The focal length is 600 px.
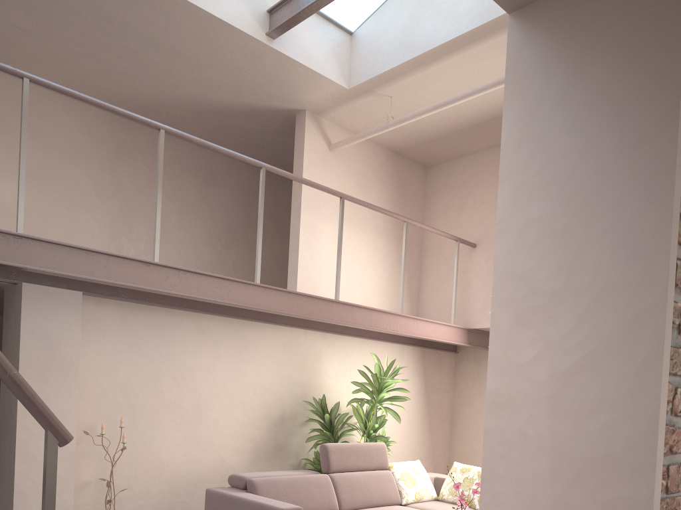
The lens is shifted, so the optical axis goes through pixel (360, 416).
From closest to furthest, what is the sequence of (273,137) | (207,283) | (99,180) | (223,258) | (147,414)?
(207,283) → (147,414) → (99,180) → (273,137) → (223,258)

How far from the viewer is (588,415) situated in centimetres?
122

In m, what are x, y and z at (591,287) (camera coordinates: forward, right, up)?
(1.22, 0.47, 0.26)

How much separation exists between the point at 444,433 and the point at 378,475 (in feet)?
8.16

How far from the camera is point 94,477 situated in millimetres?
4746

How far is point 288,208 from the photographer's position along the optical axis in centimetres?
813

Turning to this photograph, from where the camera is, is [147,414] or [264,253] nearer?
[147,414]

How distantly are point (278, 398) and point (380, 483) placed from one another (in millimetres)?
1345

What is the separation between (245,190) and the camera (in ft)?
25.1

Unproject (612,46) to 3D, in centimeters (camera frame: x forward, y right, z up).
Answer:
(121, 50, 74)

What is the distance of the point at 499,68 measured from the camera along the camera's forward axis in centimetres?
518

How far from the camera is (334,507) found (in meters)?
5.03

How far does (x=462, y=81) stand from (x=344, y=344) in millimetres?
2723

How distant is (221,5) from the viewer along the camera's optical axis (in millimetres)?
4706

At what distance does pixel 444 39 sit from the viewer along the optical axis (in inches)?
191

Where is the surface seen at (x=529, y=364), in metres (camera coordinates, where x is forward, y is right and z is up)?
(1.32, 0.37, 0.11)

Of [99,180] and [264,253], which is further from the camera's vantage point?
[264,253]

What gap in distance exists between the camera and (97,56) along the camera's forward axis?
533 centimetres

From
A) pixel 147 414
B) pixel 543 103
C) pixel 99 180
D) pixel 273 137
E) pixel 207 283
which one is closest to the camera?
pixel 543 103

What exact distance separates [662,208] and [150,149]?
22.5 ft

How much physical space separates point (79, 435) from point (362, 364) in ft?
9.09

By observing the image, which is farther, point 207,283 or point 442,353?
point 442,353

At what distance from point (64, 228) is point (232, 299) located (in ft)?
8.89
